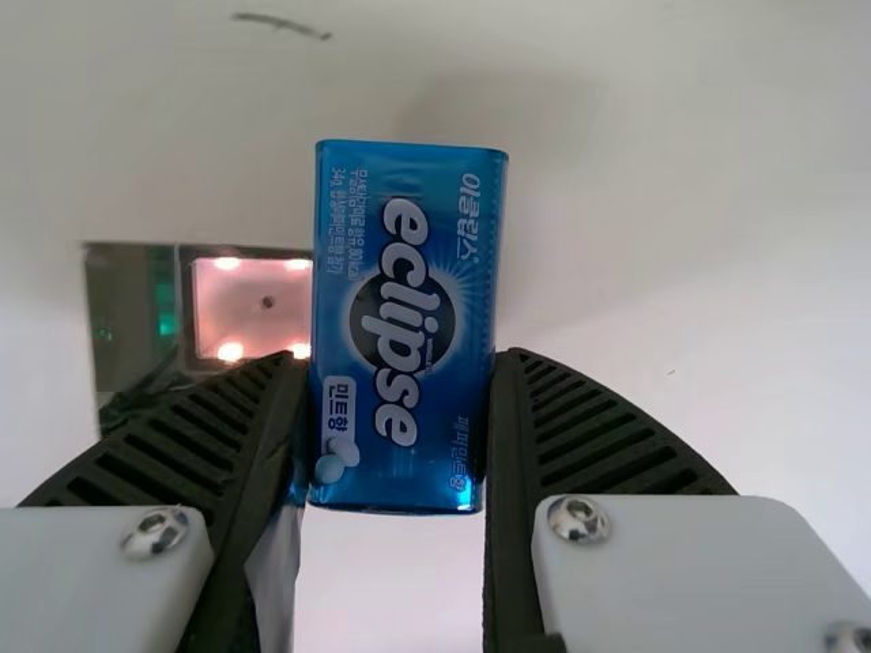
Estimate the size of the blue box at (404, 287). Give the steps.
Physical span: about 7.5 cm
Endpoints: (393, 510), (412, 145)
Span in the image = sqrt((412 - 393)^2 + (510 - 145)^2) = 365 px
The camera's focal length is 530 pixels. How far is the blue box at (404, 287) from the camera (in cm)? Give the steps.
Depth = focal length * physical span / span in the image = 530 * 7.5 / 365 = 10.9 cm
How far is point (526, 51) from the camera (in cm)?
13.8
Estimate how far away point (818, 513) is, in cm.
18.4
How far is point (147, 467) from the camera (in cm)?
8.1
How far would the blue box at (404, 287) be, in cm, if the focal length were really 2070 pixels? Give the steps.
Depth = focal length * physical span / span in the image = 2070 * 7.5 / 365 = 42.5 cm
